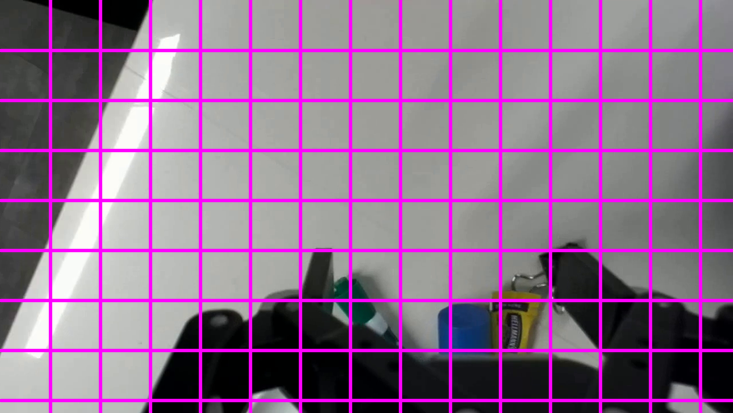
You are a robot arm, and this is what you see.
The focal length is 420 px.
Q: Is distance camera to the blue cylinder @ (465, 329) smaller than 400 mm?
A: Yep
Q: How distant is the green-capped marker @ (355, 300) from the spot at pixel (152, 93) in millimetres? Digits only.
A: 163
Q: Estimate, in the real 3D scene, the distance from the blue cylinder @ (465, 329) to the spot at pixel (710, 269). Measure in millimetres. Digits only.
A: 139
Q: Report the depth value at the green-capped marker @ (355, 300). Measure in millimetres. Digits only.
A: 241
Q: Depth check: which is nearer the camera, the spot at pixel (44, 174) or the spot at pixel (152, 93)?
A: spot at pixel (152, 93)
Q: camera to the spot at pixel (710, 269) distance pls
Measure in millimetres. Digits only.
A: 231
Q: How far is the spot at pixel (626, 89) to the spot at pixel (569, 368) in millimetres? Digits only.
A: 175
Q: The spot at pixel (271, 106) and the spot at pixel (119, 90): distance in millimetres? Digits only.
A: 88
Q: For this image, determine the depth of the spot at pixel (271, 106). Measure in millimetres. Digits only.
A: 231
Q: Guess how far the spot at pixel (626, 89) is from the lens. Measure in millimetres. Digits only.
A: 212
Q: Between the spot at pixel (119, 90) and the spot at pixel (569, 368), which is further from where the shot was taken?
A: spot at pixel (119, 90)
